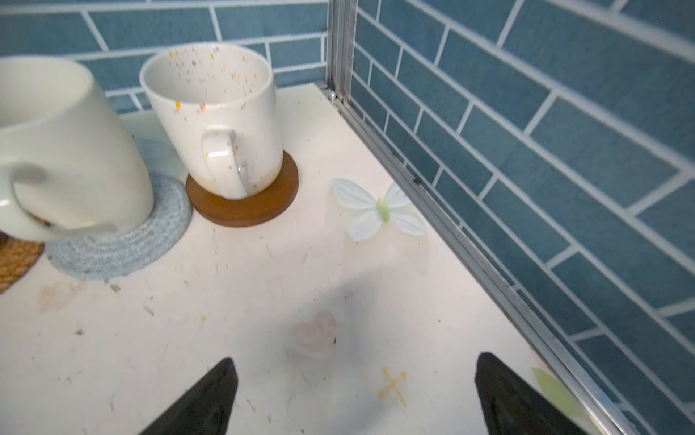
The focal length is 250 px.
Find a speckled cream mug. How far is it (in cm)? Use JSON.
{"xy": [208, 85], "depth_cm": 22.1}
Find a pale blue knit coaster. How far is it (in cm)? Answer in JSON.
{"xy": [90, 257], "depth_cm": 19.8}
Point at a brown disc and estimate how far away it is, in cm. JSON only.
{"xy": [247, 212], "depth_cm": 23.3}
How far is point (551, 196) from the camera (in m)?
0.217
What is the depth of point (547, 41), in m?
0.184
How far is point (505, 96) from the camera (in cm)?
22.3
